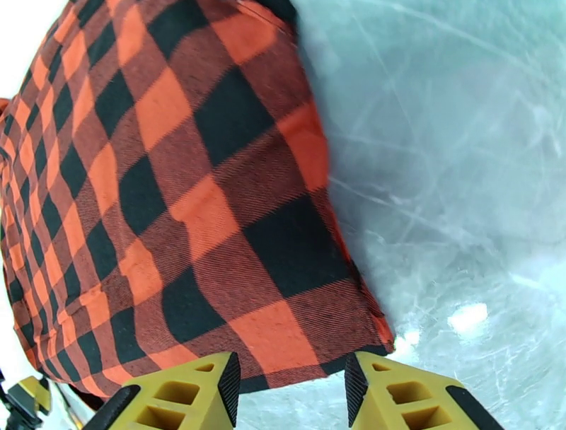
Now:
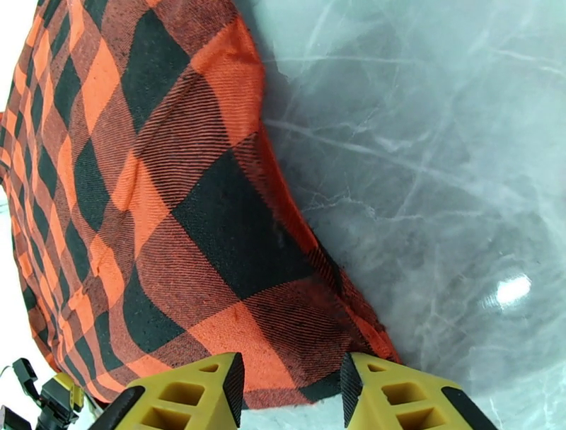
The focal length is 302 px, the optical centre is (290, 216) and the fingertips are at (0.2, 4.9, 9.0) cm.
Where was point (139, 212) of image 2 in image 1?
[201, 224]
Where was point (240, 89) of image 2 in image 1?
[315, 153]
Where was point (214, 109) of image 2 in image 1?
[293, 163]
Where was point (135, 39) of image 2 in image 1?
[217, 86]
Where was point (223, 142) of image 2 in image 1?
[300, 187]
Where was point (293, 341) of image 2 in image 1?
[321, 328]
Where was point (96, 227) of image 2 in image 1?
[139, 232]
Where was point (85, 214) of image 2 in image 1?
[129, 219]
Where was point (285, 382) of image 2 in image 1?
[309, 360]
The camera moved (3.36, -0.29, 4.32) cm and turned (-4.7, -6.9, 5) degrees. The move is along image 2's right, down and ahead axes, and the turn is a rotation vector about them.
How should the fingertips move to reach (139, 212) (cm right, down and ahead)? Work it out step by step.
Match in image 1: (201, 224)
Lens distortion: too large to triangulate
Depth ≈ 10.6 cm
Right of the camera ≈ -5.9 cm
Down from the camera ≈ -0.2 cm
From the fingertips = (right, down, depth) − fingertips = (-5.9, -0.2, 10.6) − (0.2, 4.9, 9.0) = (-6.1, -5.1, 1.6) cm
Between the fingers? no
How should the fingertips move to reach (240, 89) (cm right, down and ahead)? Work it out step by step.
Match in image 1: (315, 153)
Lens distortion: small
Corrected for the turn = (315, 153) rotated by (4.7, 6.9, -5) degrees = (346, 122)
Parallax in x = 346 − 240 = 106 px
Pixels from centre = 346 − 290 = 56 px
Depth = (focal length × move right − pixels from centre × move ahead) / parallax = (302 × 3.36 − 56 × 4.32) / 106 = (1014.72 − 241.92) / 106 = 772.8 / 106 = 7.3 cm
Right of the camera ≈ -1.3 cm
Down from the camera ≈ -3.3 cm
From the fingertips = (right, down, depth) − fingertips = (-1.3, -3.3, 7.3) − (0.2, 4.9, 9.0) = (-1.5, -8.2, -1.7) cm
Between the fingers? no
